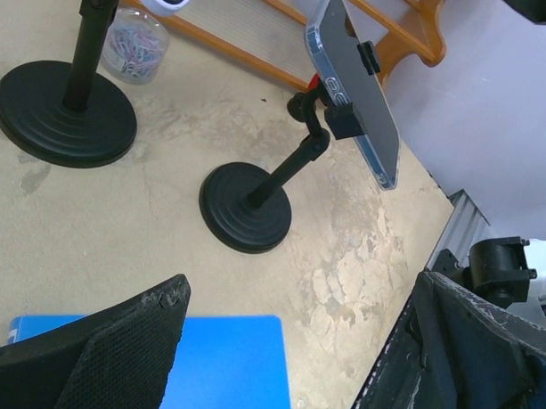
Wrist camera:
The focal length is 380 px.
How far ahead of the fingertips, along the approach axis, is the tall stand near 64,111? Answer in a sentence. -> Along where the gripper points, the separation between its tips and the tall stand near 64,111 is 22.3 centimeters.
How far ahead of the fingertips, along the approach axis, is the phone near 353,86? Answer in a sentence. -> Along where the gripper points, the separation between its tips and the phone near 353,86 is 16.7 centimeters.
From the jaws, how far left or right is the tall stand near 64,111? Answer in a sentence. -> For the fingers to line up with the tall stand near 64,111, the hand should shift 23.4 centimeters to the left.
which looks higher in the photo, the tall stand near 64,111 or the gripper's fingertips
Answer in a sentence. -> In the photo, the tall stand near 64,111 appears higher than the gripper's fingertips.
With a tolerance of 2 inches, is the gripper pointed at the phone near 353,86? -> Yes
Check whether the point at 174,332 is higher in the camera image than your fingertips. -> No.
